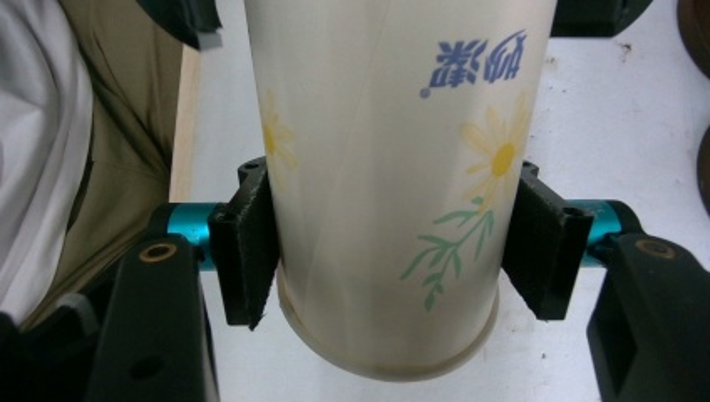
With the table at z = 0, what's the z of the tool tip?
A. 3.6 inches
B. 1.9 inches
A.
